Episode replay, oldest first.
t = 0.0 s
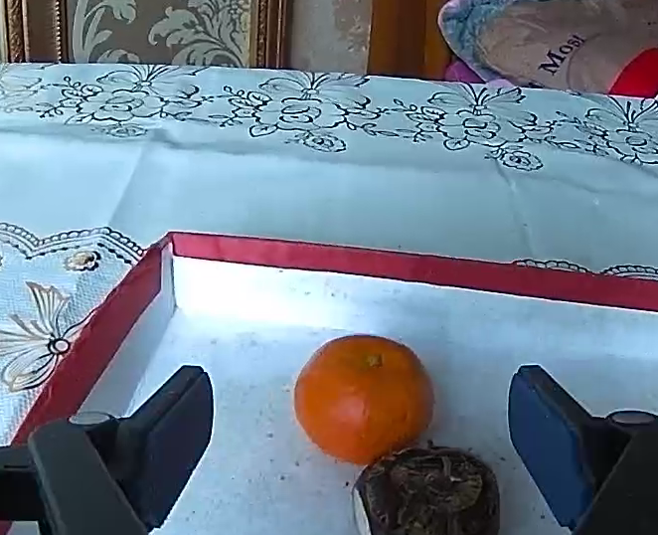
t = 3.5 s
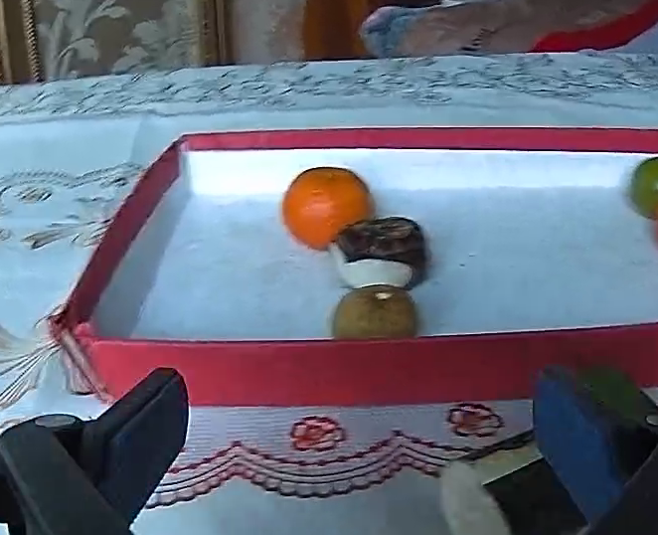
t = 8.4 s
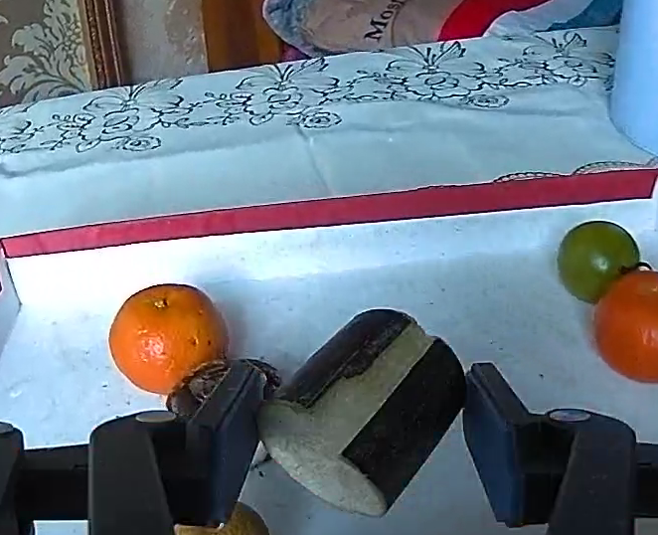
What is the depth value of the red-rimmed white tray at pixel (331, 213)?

32.3 cm

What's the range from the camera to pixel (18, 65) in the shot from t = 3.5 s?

87.2 cm

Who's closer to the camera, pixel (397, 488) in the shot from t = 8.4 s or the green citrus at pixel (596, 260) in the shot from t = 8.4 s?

Pixel (397, 488) in the shot from t = 8.4 s

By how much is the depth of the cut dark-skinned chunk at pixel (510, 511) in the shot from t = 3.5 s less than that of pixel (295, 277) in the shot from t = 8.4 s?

15.0 cm

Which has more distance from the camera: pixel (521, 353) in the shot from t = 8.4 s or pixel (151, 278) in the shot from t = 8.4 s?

Pixel (151, 278) in the shot from t = 8.4 s

